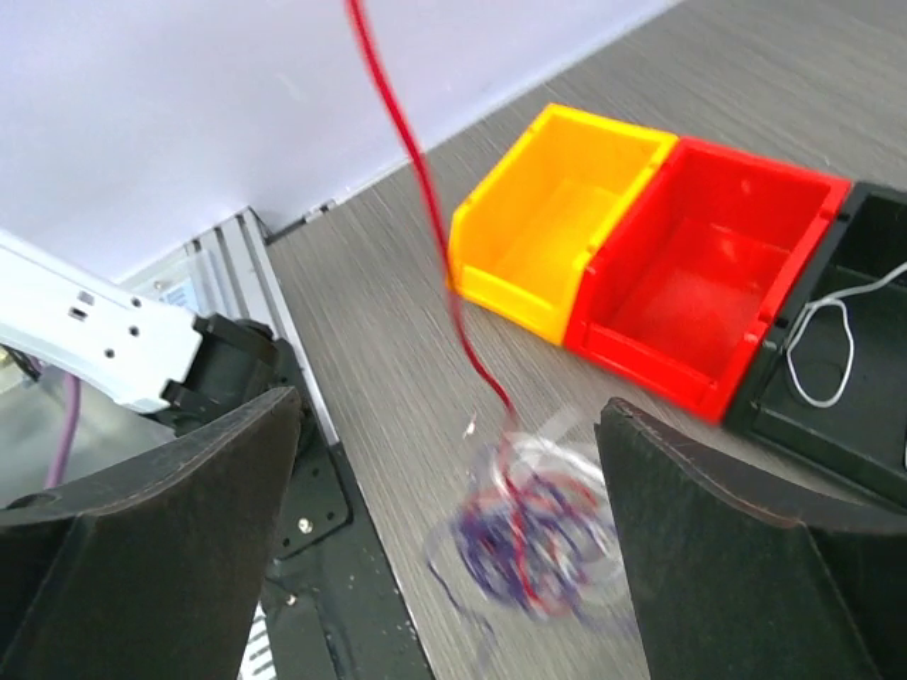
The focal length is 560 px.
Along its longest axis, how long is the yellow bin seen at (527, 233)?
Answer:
7.2 inches
